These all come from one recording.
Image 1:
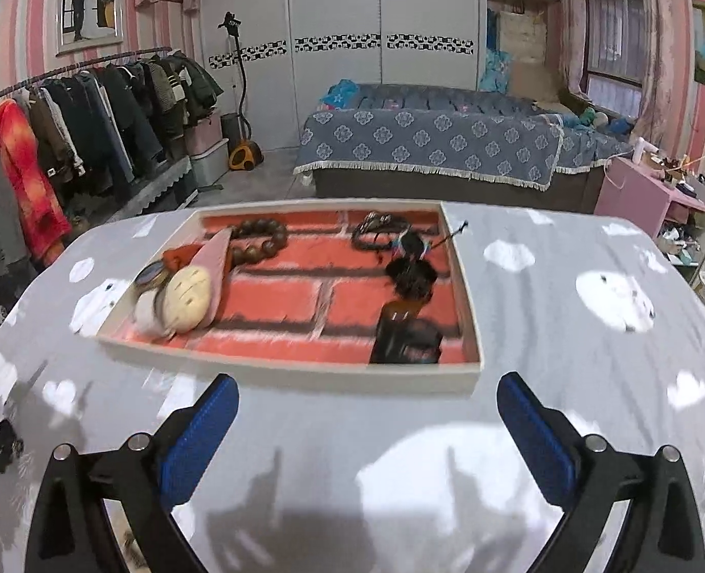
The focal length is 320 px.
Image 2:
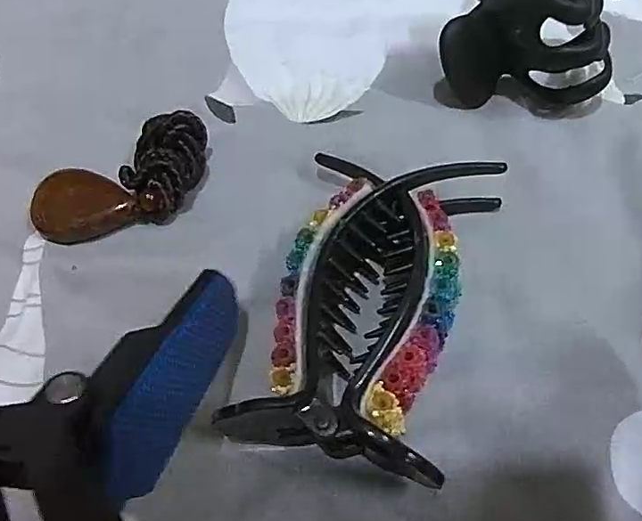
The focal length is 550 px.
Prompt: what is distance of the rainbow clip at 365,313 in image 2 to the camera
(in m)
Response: 0.13 m.

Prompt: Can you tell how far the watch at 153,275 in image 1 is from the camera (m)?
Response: 0.26 m.

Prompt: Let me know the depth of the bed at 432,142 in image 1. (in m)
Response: 1.33 m.

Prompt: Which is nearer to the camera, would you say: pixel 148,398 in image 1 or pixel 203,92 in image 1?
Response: Pixel 148,398 in image 1.

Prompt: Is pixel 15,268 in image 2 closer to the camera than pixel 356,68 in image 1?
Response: Yes.

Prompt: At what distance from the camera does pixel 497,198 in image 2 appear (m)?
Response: 0.14 m.

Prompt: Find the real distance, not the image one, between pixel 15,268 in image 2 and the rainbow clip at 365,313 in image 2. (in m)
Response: 0.11 m.

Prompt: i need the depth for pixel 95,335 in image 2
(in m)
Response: 0.14 m.

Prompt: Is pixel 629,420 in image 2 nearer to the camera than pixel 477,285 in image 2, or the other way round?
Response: Pixel 629,420 in image 2.

